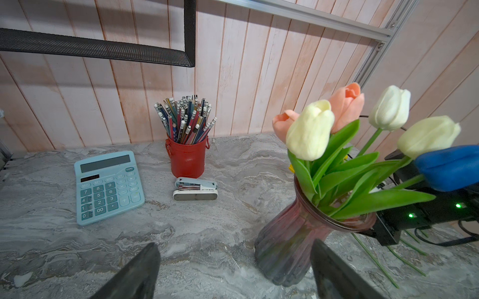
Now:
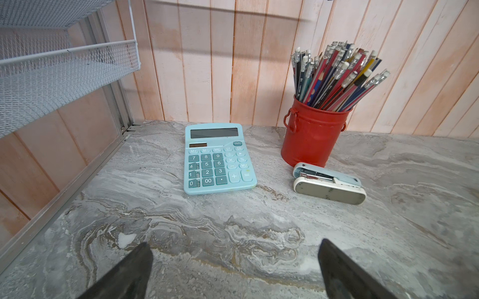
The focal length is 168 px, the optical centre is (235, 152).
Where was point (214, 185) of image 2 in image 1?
[106, 211]
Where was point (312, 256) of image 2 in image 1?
[177, 243]
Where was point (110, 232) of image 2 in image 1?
[4, 278]
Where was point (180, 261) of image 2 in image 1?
[77, 278]
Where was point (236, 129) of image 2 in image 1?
[127, 156]
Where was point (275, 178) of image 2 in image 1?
[162, 192]
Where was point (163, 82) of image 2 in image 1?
[41, 114]
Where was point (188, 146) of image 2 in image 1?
[80, 180]
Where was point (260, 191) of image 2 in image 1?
[148, 206]
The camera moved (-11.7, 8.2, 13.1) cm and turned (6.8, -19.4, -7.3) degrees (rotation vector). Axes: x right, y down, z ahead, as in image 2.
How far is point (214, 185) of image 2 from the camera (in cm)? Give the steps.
Match in image 1: (106, 211)
Lens distortion: small
Corrected for the turn = (106, 211) rotated by (-6.8, 19.4, 7.3) degrees = (171, 210)
Shift in x = 171 - 214 = -43 px
Pixels from centre = 171 - 235 = -64 px
Depth = (focal length * move right - pixels from centre * move ahead) / shift = (168 * (-11.7) - (-64) * 13.1) / (-43) = (-1965.6 - (-838.4)) / (-43) = -1127.2 / (-43) = 26.2 cm
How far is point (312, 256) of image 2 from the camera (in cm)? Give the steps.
Match in image 1: (177, 243)
Lens distortion: small, but non-square pixels can throw off triangulation
Depth: about 20.1 cm
